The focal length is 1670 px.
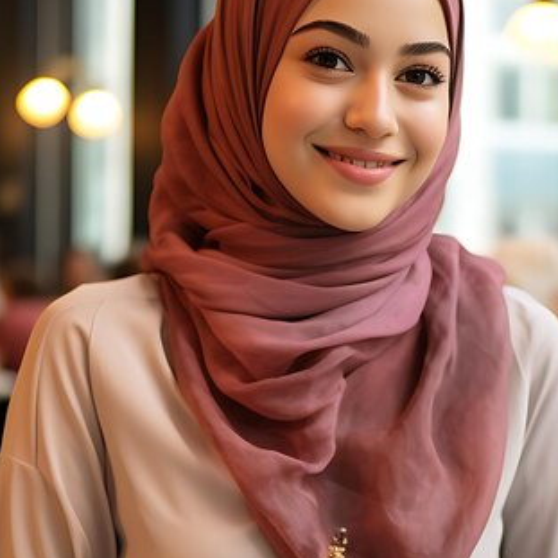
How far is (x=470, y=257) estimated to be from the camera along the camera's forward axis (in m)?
1.70

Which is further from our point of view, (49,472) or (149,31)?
(149,31)

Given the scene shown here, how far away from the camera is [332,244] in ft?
5.13

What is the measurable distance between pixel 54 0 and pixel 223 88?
9.43 metres

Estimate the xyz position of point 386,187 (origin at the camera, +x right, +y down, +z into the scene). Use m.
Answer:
(0.10, -0.08, 1.50)

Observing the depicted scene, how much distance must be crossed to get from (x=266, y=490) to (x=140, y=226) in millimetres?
8093

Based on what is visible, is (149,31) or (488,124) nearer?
(488,124)

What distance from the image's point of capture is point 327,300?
1.56 metres

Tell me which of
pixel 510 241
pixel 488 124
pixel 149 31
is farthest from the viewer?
pixel 149 31

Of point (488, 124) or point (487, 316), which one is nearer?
point (487, 316)

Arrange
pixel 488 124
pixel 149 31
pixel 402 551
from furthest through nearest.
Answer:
pixel 149 31, pixel 488 124, pixel 402 551

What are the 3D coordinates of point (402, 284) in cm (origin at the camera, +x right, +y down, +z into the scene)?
(12, 1, 160)

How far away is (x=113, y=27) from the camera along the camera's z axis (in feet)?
33.6

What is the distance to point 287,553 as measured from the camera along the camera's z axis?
4.73 feet

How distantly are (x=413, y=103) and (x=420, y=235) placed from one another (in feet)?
0.52

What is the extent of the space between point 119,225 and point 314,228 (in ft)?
28.5

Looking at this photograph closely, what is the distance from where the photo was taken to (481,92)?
25.1 feet

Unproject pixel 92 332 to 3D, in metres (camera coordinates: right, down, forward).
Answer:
(-0.17, 0.05, 1.55)

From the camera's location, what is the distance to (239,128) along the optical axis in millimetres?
1583

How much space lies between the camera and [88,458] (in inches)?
59.7

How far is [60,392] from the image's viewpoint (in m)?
1.53

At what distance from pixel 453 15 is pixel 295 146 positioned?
204 mm

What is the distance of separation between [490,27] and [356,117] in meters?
6.44
